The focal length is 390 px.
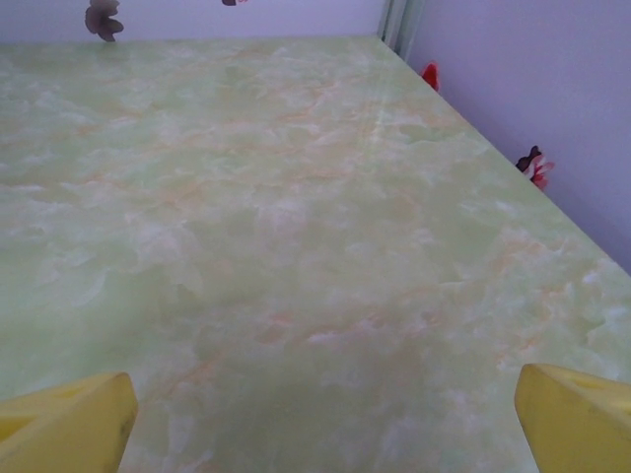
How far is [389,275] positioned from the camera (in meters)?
0.22

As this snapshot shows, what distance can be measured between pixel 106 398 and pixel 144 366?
9.4 centimetres

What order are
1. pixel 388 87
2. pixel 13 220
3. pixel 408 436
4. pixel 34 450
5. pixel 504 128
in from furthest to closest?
pixel 388 87
pixel 504 128
pixel 13 220
pixel 408 436
pixel 34 450

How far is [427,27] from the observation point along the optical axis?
16.91 inches

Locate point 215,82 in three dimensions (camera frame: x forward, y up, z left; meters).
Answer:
(0.348, 0.141, 0.094)

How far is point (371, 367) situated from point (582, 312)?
5.31 inches

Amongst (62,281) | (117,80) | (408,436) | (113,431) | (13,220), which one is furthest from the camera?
(117,80)

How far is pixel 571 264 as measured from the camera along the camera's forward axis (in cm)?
24.6

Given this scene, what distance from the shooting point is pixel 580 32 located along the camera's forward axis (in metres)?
0.28

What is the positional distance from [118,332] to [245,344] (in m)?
0.06

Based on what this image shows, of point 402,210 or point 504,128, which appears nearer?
point 402,210

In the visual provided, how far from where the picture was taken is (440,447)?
0.16 m

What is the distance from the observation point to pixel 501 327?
208 millimetres

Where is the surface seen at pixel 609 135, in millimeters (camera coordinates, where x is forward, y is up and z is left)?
(274, 73, -210)

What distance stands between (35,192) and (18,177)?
0.02 meters

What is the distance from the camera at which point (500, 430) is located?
0.563 feet

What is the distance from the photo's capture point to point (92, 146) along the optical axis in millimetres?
268

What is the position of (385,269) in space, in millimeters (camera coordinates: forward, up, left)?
(226, -19, -40)

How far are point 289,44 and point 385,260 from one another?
305 millimetres

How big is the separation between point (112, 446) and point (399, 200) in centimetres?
22.1

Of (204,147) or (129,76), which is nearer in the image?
(204,147)

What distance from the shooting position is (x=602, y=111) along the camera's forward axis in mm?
275

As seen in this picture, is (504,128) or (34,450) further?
(504,128)
